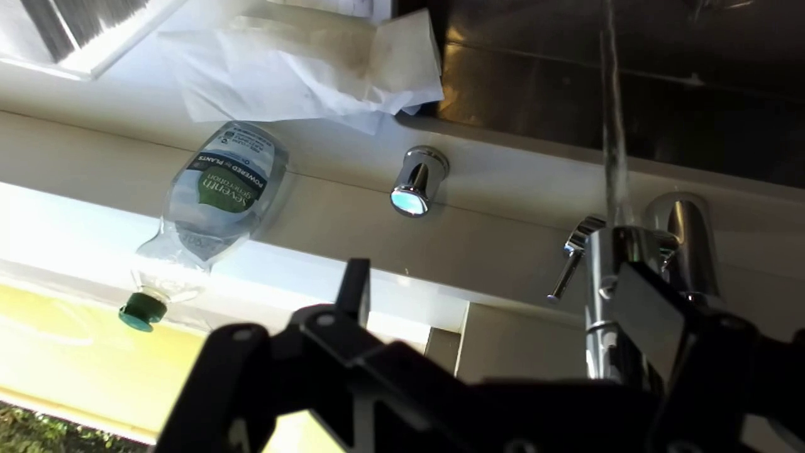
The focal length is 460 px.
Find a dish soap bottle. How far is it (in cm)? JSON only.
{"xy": [222, 194], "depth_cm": 43.3}
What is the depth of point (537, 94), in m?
0.489
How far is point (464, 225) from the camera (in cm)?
49.7
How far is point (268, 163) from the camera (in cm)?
47.7
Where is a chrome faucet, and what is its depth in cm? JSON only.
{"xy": [671, 244], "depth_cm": 39.3}
